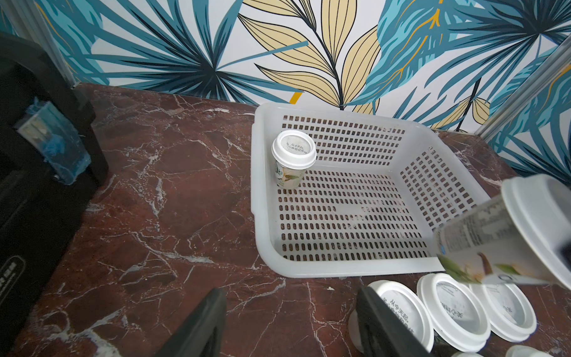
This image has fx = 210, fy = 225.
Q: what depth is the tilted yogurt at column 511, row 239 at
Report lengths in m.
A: 0.131
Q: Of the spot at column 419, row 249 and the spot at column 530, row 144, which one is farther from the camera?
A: spot at column 530, row 144
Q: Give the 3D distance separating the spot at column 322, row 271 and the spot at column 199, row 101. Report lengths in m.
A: 0.453
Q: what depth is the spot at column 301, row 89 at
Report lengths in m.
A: 0.551
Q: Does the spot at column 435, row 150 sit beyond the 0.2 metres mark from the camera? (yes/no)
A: Yes
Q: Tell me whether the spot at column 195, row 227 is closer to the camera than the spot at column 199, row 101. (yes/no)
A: Yes
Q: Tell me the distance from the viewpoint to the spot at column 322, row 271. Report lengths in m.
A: 0.195
